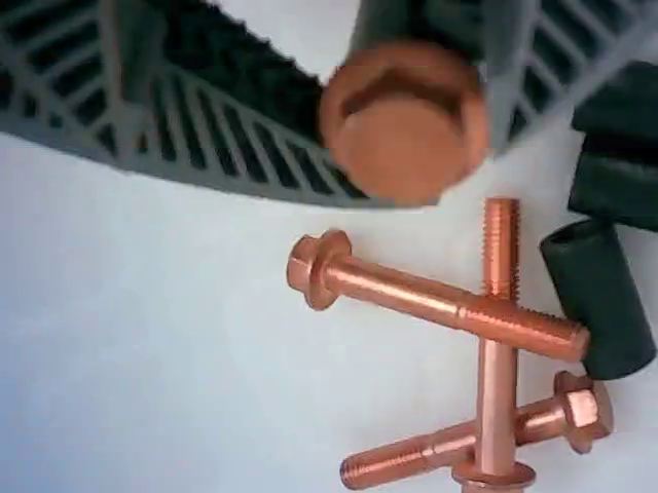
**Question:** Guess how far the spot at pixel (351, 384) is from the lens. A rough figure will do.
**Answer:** ~22 centimeters

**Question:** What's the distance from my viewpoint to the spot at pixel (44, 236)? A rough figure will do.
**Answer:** ~21 centimeters

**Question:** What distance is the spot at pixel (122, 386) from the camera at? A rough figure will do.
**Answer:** ~20 centimeters

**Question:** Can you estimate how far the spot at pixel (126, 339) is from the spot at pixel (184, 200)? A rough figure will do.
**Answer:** ~7 centimeters

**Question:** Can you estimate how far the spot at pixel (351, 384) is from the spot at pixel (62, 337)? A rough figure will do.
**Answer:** ~13 centimeters

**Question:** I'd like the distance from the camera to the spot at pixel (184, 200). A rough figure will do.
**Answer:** ~23 centimeters

